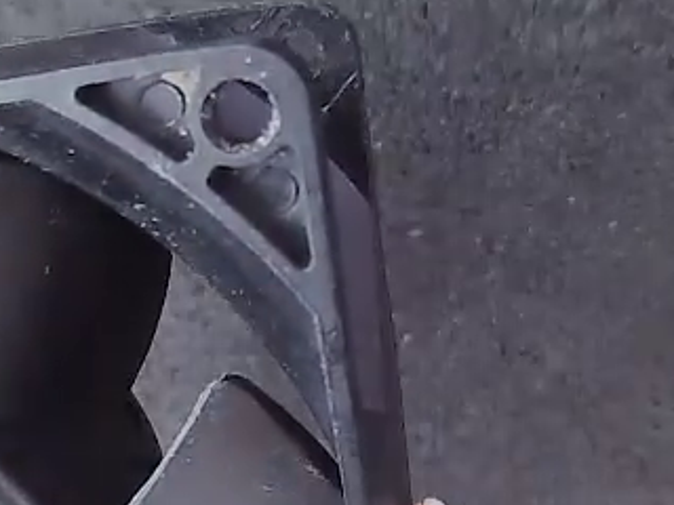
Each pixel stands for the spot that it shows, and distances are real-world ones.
how far between the spot at (502, 362) and the spot at (382, 47) -> Approx. 53 mm.
Quick one: depth of the spot at (466, 394)? -> Approx. 185 mm.
Compute the depth of the spot at (384, 17) in camera coordinates. -> Approx. 173 mm.
Is the spot at (502, 362) more than 100 mm from where the picture was taken? -> Yes.
how far apart the spot at (653, 280) and the spot at (487, 438) -> Approx. 37 mm.
Please estimate how far the spot at (384, 17) lies from the spot at (458, 503). -> Approx. 80 mm.
How far back from the lens is the spot at (458, 503)? -> Approx. 189 mm.
